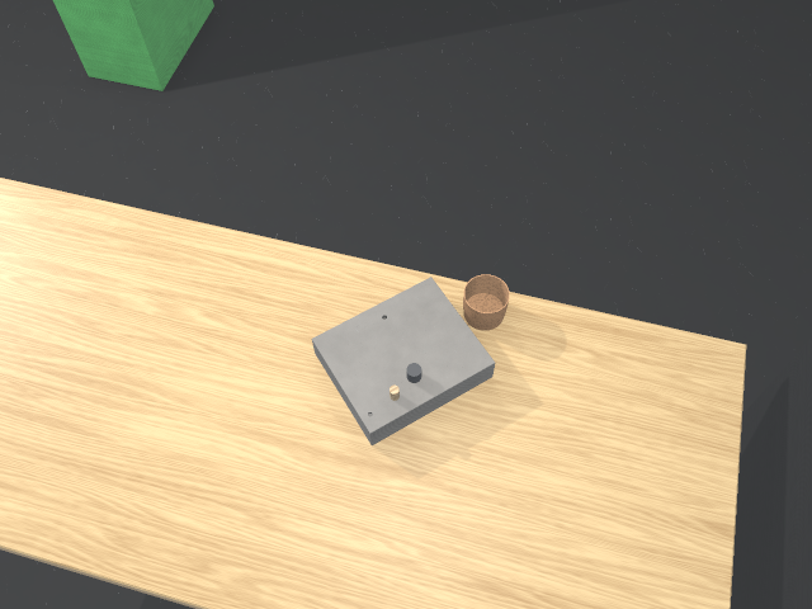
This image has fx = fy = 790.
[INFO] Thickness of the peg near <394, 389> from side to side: 12 mm
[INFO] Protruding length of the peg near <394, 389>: 20 mm
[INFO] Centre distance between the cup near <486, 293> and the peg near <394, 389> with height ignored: 189 mm
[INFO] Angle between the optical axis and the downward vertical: 31°
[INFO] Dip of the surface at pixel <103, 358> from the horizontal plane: 0°
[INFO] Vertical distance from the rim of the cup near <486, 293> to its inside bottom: 43 mm
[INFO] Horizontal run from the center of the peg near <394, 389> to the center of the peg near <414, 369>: 37 mm
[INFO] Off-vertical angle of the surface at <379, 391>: 90°
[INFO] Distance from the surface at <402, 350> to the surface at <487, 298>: 158 mm
